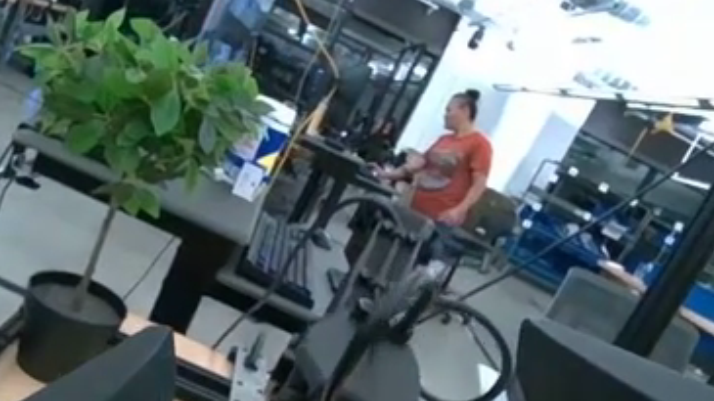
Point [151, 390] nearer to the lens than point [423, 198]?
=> yes
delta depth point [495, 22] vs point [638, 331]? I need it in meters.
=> around 4.28m
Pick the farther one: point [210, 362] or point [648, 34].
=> point [648, 34]
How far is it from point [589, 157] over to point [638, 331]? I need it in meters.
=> around 4.62m
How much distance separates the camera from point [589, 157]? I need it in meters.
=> around 5.20m
